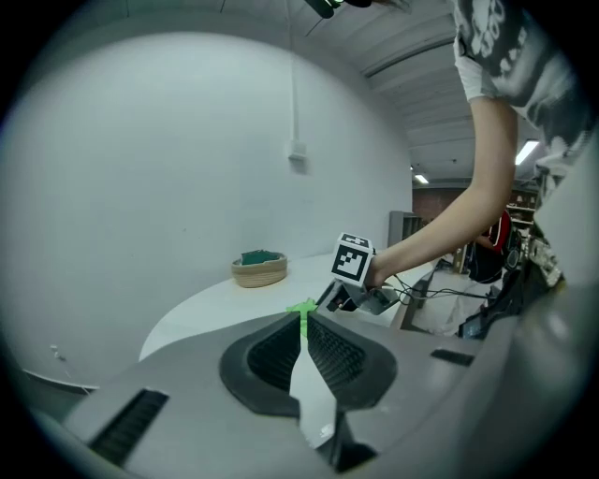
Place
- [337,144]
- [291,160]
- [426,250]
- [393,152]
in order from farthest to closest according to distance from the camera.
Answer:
[393,152] > [337,144] > [291,160] > [426,250]

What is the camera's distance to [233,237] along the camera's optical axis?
1.911 feet

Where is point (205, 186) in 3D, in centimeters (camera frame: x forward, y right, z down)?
(49.4, -39.1, -22.0)

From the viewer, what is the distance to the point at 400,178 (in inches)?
56.13

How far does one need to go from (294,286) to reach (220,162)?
59.3 cm

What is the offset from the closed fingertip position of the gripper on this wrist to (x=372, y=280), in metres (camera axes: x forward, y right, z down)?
(0.137, 0.128, 0.023)

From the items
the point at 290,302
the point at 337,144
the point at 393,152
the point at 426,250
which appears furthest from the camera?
the point at 393,152

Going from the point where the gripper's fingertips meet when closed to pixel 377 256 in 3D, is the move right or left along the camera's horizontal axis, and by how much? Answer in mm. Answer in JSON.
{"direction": "right", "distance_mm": 136}

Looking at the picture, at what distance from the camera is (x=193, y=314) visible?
1.027 feet

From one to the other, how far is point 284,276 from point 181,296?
0.468 metres

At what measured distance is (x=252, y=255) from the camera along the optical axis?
0.524 meters

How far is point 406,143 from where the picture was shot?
154.6 cm

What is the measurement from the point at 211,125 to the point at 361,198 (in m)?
1.051

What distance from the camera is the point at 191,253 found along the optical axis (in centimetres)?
49.4

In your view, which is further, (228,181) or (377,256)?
(228,181)

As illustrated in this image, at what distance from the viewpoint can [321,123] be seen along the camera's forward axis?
2.422 ft

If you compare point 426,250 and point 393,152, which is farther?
point 393,152

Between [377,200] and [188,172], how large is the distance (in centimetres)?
135.6

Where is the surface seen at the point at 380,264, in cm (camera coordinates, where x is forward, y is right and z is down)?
(23.9, 14.8, 4.5)

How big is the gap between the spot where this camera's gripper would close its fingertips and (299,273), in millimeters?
494

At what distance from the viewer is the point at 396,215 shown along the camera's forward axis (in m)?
1.265

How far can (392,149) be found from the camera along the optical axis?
128.2cm

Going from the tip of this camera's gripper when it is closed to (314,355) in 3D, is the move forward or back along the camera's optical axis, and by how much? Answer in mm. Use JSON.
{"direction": "back", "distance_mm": 19}

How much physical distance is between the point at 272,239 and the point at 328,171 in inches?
21.37

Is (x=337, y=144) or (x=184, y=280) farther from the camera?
(x=337, y=144)

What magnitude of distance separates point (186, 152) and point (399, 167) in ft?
6.545

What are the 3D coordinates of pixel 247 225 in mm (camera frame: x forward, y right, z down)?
(609, -239, -64)
